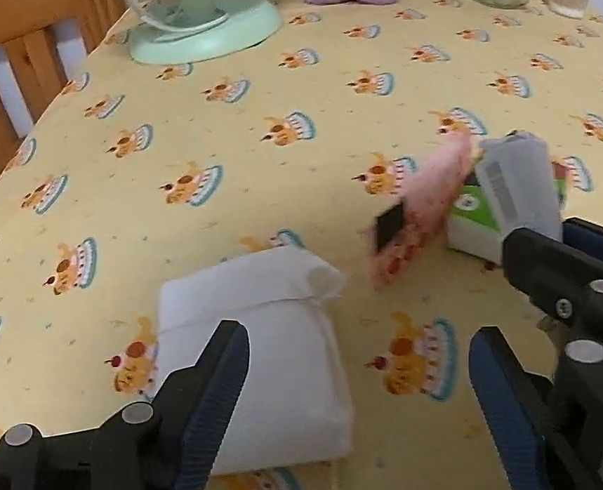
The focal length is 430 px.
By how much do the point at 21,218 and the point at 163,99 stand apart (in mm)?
153

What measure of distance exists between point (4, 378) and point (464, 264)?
0.784 ft

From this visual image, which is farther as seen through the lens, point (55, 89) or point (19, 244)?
point (55, 89)

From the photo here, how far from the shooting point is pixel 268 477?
143mm

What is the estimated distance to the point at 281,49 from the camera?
1.245 ft

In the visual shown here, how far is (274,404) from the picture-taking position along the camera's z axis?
0.455ft

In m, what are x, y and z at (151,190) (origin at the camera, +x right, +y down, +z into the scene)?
(-0.094, -0.032, 0.256)

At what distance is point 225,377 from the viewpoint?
0.326 feet

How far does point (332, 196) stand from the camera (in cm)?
23.8

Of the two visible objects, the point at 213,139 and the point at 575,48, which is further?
the point at 575,48

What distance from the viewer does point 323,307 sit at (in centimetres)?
16.5

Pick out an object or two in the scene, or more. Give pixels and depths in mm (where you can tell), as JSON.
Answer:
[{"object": "pink tissue pack", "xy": [425, 208], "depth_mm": 189}, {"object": "white soft pack", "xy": [255, 345]}]

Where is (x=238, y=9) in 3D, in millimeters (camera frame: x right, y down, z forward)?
(-76, -254, 419)

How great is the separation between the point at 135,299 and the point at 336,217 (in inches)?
4.39

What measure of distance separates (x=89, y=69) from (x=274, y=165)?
0.967ft

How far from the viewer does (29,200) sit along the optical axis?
26.2 centimetres

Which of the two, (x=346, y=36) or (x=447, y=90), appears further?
(x=346, y=36)

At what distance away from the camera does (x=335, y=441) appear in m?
0.136
